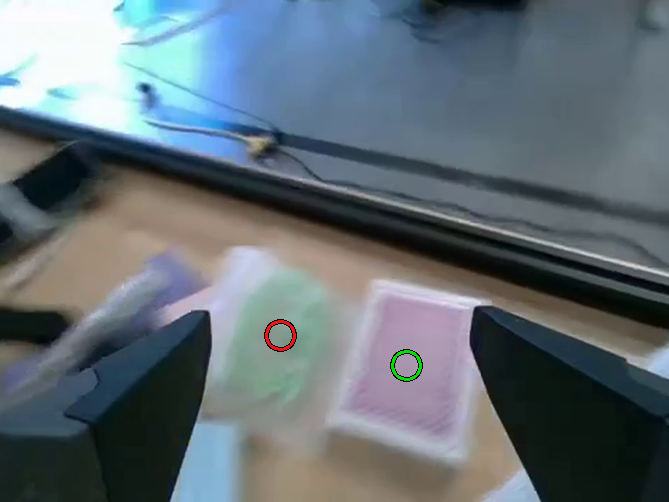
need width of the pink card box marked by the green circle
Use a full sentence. The span of the pink card box marked by the green circle from edge to edge is 6.6 centimetres.
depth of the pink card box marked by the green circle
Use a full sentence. The photo places the pink card box marked by the green circle at a depth of 24.3 centimetres.
